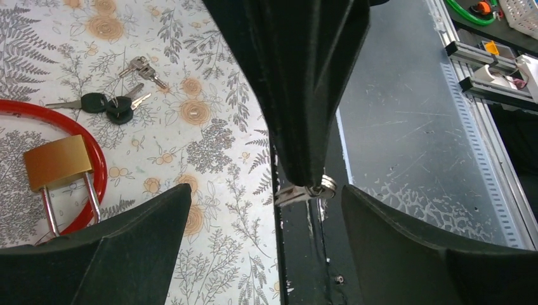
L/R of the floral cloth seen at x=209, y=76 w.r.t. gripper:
left
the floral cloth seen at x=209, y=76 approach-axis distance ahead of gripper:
27 centimeters
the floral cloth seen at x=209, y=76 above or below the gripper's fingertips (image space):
above
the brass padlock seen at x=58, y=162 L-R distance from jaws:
22 centimeters to the left
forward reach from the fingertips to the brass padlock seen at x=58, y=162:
9 centimeters
